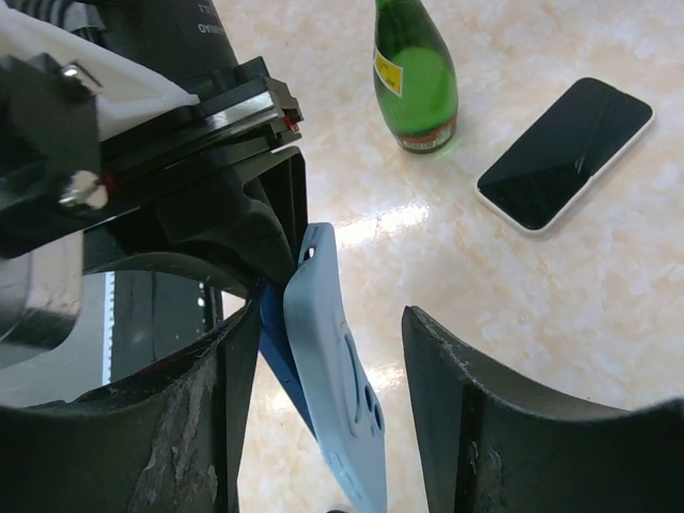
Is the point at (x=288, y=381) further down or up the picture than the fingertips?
down
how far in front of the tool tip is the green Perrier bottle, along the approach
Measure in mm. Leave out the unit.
228
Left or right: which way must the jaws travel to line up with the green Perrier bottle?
right
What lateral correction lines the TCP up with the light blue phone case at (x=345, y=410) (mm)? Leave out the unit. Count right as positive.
+5
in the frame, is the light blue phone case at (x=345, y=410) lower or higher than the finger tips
lower
